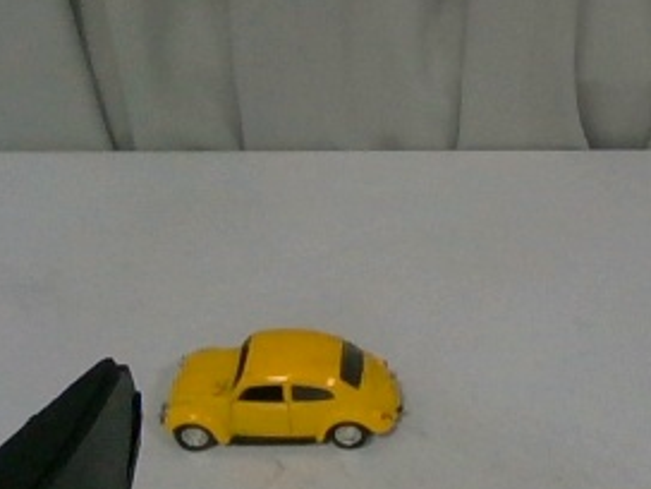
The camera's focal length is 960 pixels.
(1) Judging by depth only, is the point at (286,109) nearer to the viewer than the yellow beetle toy @ (283,396)?
1: Yes
2: No
Solution: 2
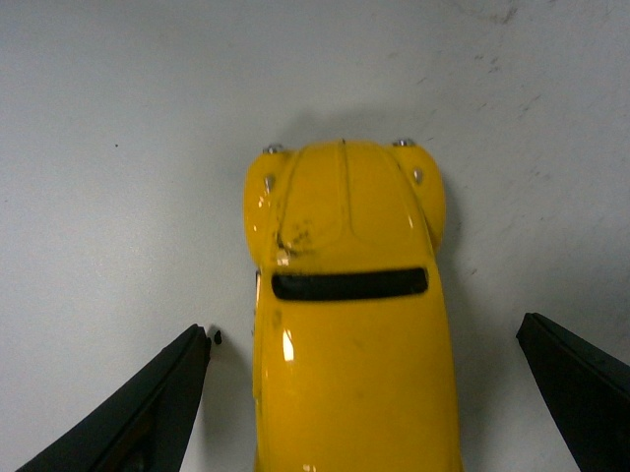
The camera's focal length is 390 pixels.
(2) Judging by depth only, is the point at (70,378) nearer to the viewer than the yellow beetle toy @ (349,306)?
1: No
2: Yes
Solution: 1
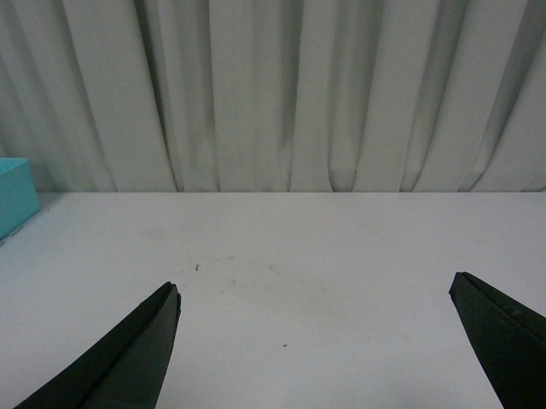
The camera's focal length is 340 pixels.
(3) Judging by depth only, is the point at (514,44) nearer to the viewer than the point at (381,348)?
1: No
2: Yes
Solution: 1
